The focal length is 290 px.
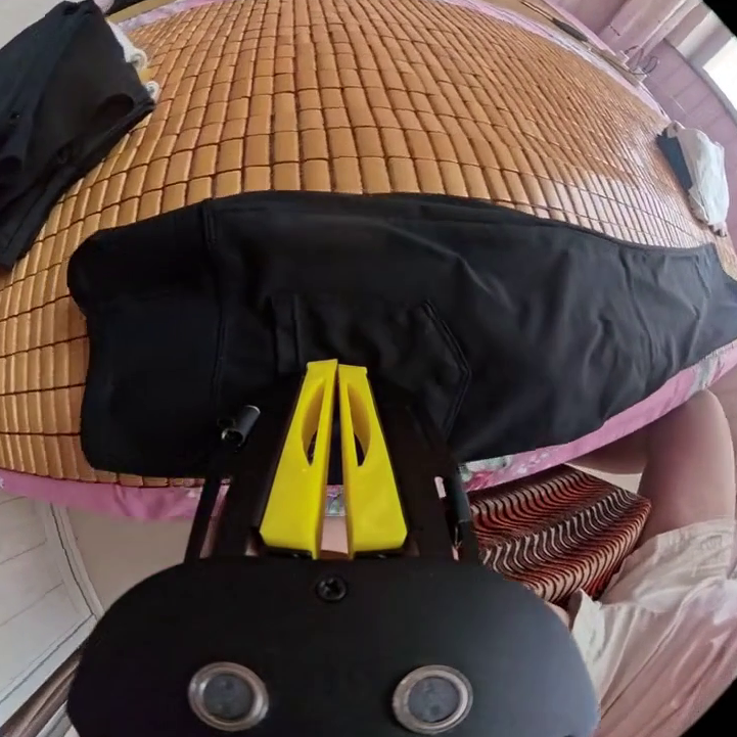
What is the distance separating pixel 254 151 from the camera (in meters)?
0.200

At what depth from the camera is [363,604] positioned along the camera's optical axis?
43mm

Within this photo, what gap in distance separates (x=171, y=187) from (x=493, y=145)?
1.098 feet

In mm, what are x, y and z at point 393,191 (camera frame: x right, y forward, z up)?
(23, 215, 148)

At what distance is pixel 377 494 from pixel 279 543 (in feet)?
0.091

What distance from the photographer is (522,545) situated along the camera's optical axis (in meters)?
0.296

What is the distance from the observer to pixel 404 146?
224 mm

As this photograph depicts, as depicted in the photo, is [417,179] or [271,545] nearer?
[271,545]

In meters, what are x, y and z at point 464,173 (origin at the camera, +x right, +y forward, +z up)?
(0.098, 0.235, 0.188)

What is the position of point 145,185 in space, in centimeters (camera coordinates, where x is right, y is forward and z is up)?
(-20.4, 18.2, 17.2)

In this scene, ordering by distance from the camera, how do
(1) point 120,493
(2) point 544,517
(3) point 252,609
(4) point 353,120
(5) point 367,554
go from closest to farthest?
(3) point 252,609 < (5) point 367,554 < (1) point 120,493 < (4) point 353,120 < (2) point 544,517

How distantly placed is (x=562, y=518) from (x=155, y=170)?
635mm

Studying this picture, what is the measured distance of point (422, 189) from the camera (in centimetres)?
22.4

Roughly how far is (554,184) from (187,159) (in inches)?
15.61

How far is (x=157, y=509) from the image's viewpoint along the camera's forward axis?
0.182 m

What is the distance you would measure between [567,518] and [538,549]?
0.079 metres

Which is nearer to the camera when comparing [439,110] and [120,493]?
[120,493]

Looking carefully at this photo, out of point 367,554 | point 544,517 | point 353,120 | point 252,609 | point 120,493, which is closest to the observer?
point 252,609

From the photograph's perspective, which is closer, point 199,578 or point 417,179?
point 199,578

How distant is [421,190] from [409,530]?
25.7 centimetres

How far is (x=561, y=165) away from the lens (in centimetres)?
27.1

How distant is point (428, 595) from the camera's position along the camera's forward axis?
45mm

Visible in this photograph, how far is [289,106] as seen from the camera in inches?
8.47
